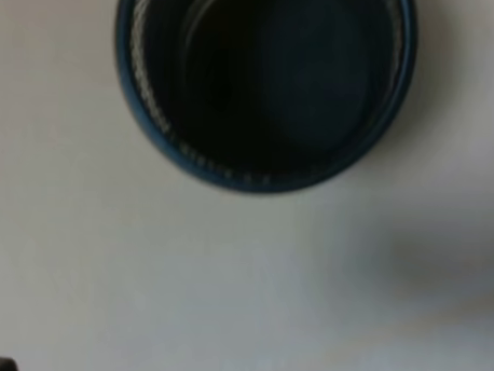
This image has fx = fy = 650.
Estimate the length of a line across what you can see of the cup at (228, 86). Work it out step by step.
Physical span ≈ 8.9 cm
Edge pixels: (121, 86), (409, 86)
Apparent span = 409 - 121 = 288 px
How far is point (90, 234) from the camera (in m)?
0.302
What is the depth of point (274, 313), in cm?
30.1
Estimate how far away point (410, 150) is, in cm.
28.9
